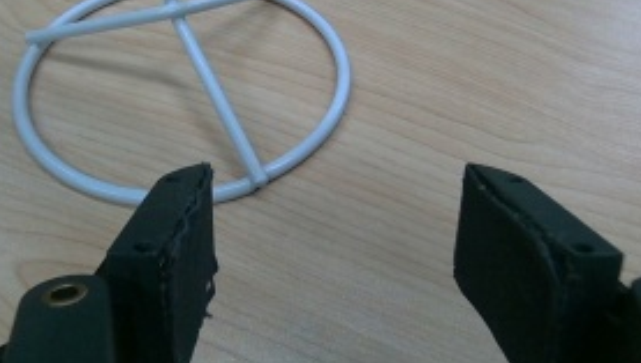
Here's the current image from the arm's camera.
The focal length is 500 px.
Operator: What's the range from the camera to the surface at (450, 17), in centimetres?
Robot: Somewhere near 24.7 centimetres.
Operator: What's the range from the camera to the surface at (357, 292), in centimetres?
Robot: Somewhere near 15.7 centimetres.
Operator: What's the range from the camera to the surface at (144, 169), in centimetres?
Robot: Somewhere near 17.7 centimetres.
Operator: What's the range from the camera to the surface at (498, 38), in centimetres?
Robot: Somewhere near 24.0 centimetres.
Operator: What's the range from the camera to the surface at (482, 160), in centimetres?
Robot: Somewhere near 19.3 centimetres.
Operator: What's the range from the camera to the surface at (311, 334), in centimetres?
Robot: Somewhere near 14.8 centimetres.
